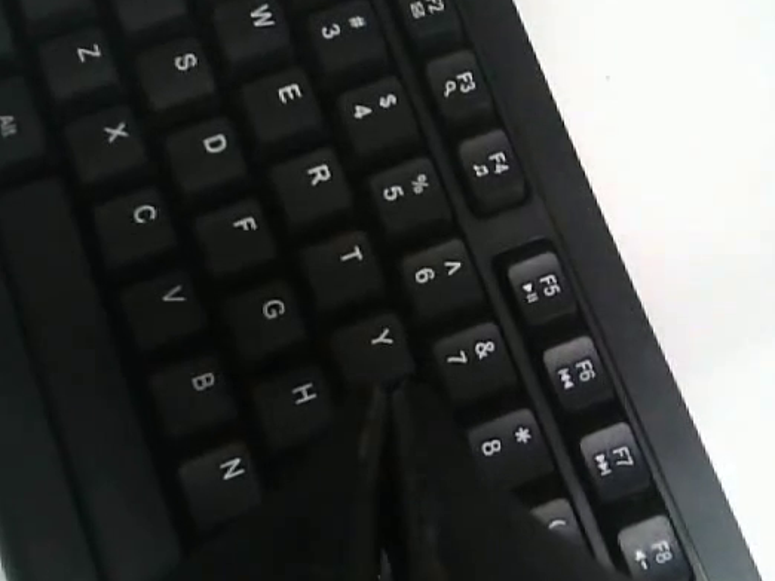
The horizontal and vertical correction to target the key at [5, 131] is 82 mm to the left and 46 mm up.
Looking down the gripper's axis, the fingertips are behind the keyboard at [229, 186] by 55 mm.
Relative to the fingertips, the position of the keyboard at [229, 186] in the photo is higher.
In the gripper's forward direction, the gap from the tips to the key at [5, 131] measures 61 mm.
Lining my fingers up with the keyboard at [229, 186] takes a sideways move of 33 mm to the left.
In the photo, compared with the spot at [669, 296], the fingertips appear lower.
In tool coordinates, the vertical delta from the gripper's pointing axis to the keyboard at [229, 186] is 35 mm up.
